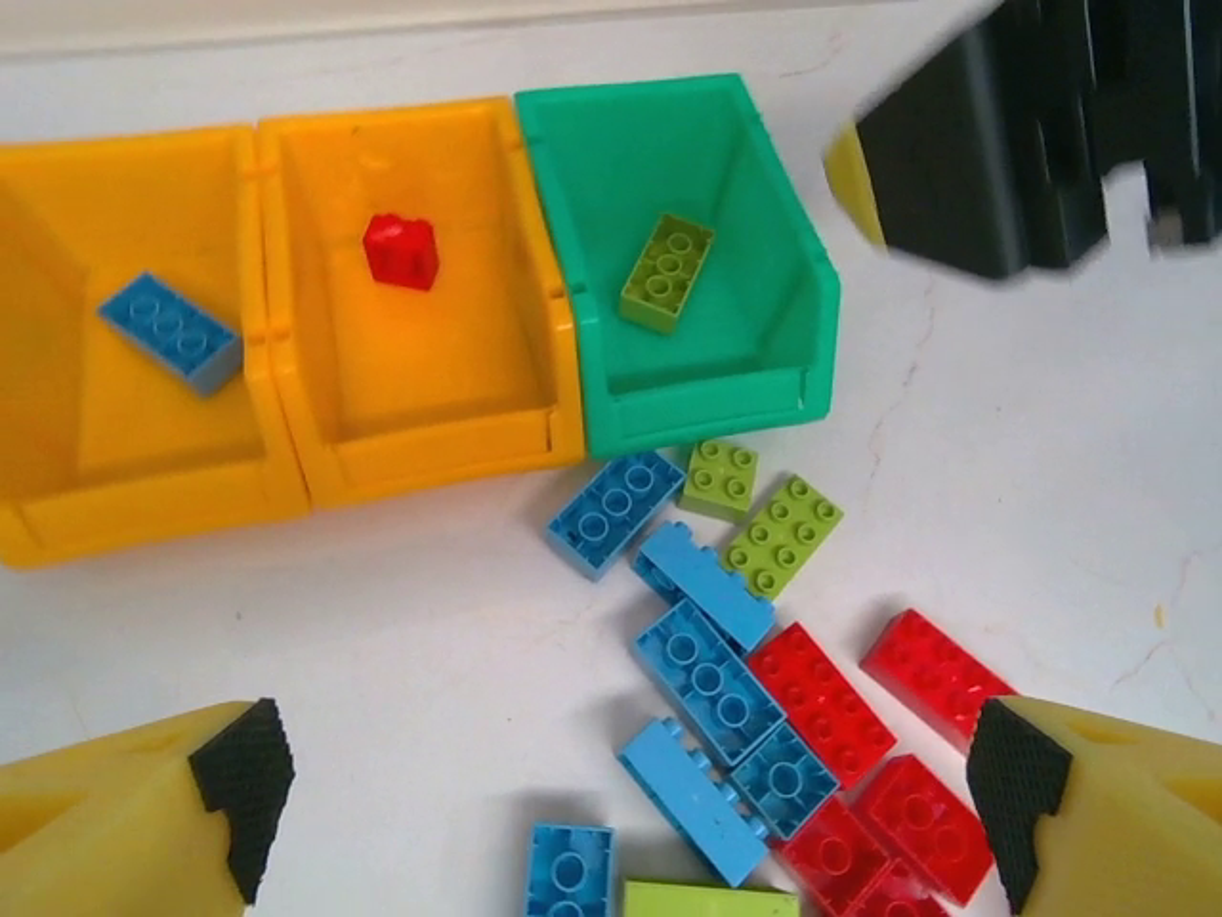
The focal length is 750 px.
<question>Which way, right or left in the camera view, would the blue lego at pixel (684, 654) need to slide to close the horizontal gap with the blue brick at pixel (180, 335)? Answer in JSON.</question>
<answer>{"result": "left"}</answer>
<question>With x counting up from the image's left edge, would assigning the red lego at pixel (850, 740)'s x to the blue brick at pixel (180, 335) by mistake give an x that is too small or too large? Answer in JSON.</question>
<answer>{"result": "too large"}</answer>
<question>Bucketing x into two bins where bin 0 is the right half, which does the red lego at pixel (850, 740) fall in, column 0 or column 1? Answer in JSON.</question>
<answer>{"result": "column 0"}</answer>
